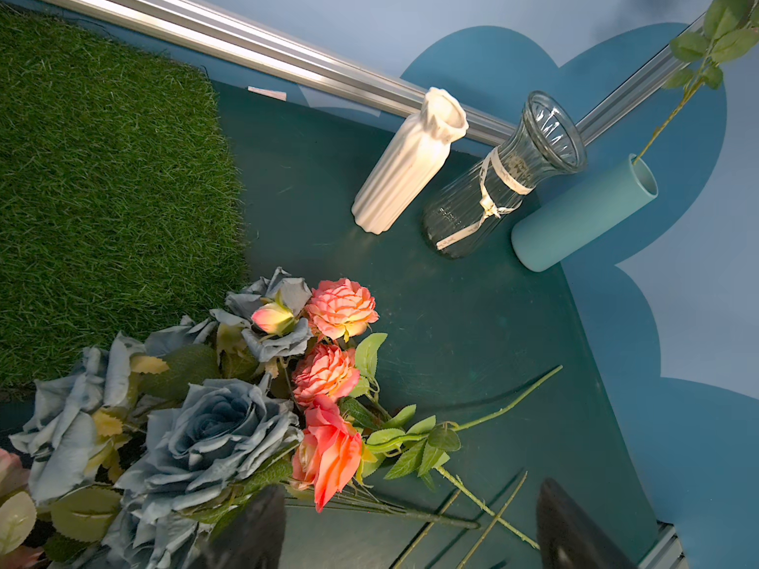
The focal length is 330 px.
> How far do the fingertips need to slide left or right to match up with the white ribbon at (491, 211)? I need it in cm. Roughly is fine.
Right by 10 centimetres
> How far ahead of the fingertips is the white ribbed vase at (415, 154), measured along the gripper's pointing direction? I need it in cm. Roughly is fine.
30 centimetres
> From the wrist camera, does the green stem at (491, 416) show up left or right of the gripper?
Right
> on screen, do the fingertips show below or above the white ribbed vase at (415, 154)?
Below
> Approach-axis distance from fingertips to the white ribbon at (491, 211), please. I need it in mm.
347 millimetres
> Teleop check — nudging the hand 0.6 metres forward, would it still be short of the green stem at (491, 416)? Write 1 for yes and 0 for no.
0
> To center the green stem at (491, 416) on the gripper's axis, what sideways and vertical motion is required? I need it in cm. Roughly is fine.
Right by 11 centimetres and down by 24 centimetres
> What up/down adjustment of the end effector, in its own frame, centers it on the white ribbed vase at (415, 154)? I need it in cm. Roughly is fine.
Up by 6 centimetres
